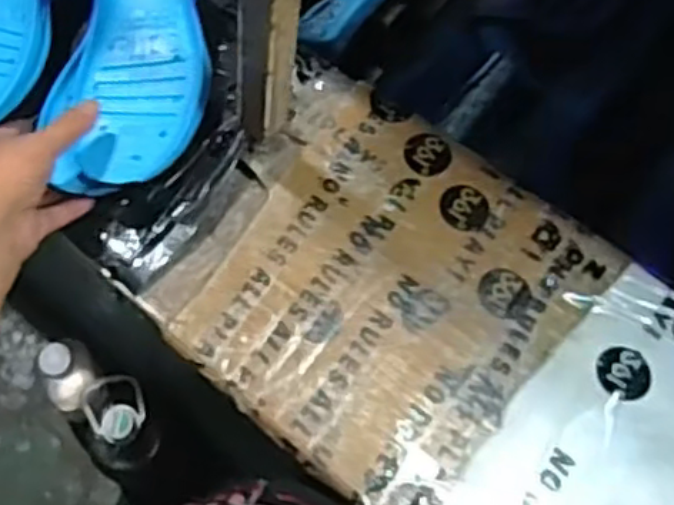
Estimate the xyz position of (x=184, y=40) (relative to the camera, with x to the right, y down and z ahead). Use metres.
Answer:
(-0.109, -0.153, 0.604)

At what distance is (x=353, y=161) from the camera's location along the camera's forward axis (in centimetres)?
64.5

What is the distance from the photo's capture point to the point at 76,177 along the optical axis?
0.581m

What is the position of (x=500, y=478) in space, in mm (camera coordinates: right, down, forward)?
(92, 132, 586)

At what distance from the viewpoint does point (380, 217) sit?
0.634 metres

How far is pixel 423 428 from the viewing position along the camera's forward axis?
1.954 feet

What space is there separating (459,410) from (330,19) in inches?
13.39

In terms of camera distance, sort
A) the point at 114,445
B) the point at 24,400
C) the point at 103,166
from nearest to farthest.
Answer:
the point at 103,166, the point at 114,445, the point at 24,400

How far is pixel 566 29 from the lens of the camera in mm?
720

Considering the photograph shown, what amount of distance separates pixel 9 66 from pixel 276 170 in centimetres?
21.0

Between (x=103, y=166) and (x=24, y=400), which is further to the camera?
(x=24, y=400)

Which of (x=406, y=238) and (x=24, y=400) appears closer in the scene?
(x=406, y=238)

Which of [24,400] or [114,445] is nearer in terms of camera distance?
[114,445]

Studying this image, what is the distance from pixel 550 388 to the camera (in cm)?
60.9

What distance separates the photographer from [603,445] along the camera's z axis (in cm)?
60.1

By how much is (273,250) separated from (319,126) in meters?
0.104

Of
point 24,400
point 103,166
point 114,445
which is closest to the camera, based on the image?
point 103,166

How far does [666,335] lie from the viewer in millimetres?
626

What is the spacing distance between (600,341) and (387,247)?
0.468 ft

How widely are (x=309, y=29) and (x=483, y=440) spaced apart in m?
0.353

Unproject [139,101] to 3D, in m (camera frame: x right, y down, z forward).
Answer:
(-0.140, -0.107, 0.596)

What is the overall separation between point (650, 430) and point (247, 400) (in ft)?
0.806

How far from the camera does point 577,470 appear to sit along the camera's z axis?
59.3 cm
